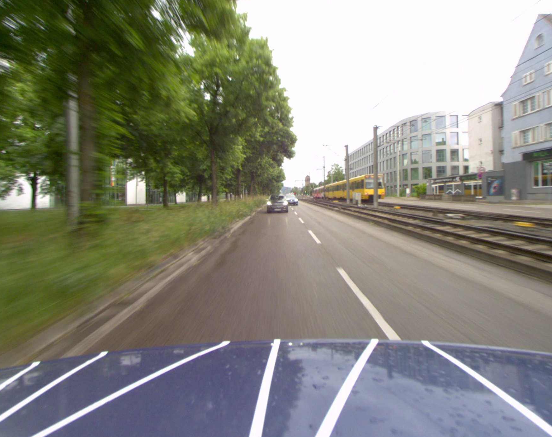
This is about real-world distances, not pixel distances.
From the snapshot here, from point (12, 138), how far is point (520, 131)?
39.7 meters

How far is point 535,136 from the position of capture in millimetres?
27470

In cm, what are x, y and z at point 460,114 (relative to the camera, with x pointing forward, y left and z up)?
(5813, -3842, 2171)

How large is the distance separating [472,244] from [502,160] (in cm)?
3883

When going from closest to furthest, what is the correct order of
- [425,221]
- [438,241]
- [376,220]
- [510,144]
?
[438,241] < [425,221] < [376,220] < [510,144]

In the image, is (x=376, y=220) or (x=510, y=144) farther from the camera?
(x=510, y=144)

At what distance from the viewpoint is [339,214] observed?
19.6 meters

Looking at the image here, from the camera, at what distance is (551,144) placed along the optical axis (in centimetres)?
2569

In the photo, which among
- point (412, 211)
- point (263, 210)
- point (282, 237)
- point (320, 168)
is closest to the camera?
point (282, 237)

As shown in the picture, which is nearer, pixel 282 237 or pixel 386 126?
pixel 282 237

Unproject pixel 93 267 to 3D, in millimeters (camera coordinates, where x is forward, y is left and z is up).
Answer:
(4065, 2519, -667)

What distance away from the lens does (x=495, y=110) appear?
36.6m

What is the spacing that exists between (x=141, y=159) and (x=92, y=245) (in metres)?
16.4

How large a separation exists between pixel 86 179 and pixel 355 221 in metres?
12.7

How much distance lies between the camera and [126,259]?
4.62 meters

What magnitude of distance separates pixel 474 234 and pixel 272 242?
23.0ft

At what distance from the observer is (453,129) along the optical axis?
5848 cm

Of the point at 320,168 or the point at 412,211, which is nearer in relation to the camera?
the point at 412,211

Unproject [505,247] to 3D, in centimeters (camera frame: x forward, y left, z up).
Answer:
(797, -632, -77)

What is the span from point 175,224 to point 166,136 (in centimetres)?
843

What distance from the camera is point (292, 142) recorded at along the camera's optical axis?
78.3 feet

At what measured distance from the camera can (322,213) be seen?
70.6ft

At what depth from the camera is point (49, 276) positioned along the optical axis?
3.66m
